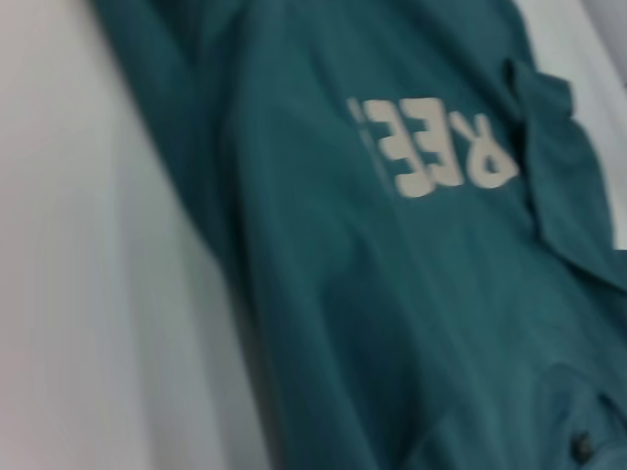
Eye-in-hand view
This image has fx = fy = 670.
Input: How far off is the point at column 22, row 128 from whoever took this picture (mm)?
Output: 184 millimeters
Input: Work out how far the point at column 482, row 143 is from the camera's viewpoint. Give it in mm.
Output: 419 millimeters
Input: Report the depth value at the point at column 533, row 17. Give it in mm.
Output: 663 millimeters
Input: Give the depth of the point at column 431, row 170 relative to the camera. Give it in mm.
Output: 361 millimeters
